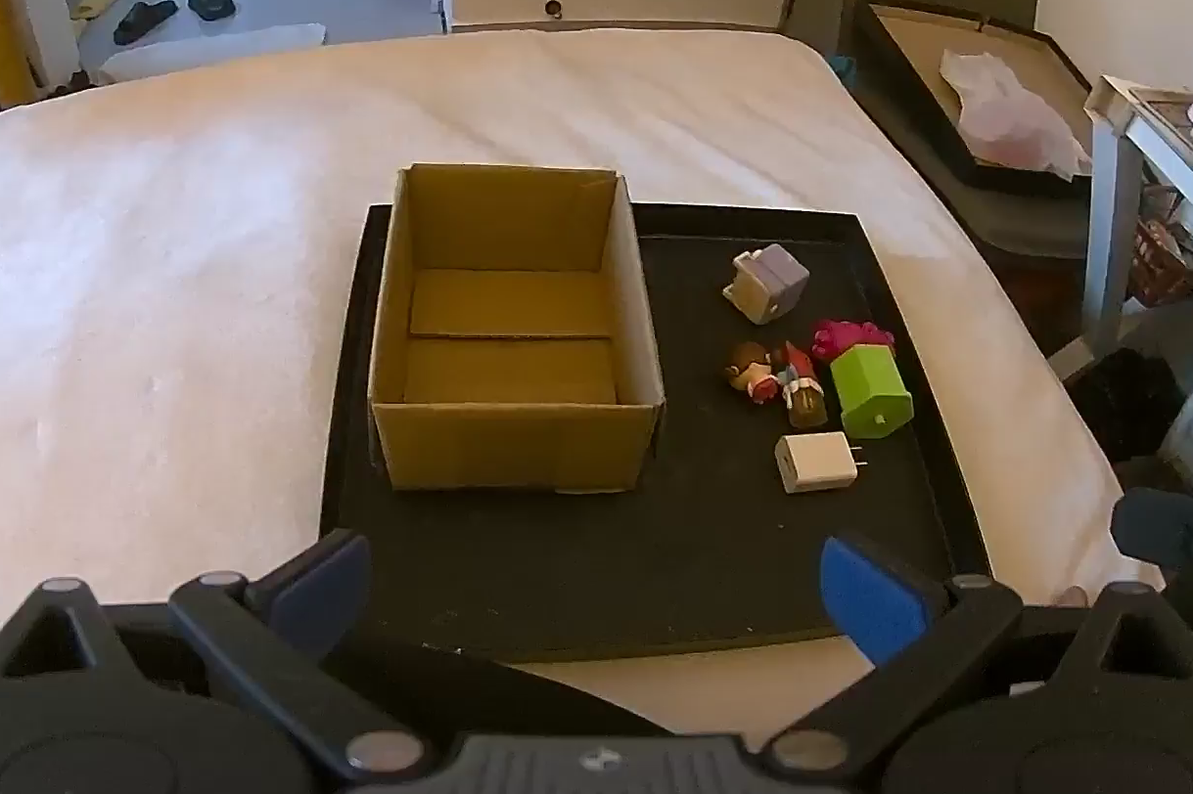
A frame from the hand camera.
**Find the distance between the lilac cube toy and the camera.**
52.4 cm

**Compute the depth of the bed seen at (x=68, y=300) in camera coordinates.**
50.7 cm

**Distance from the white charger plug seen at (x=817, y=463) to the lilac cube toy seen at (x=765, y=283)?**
14.3 cm

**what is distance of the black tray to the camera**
41.9 cm

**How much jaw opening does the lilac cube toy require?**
5.8 cm

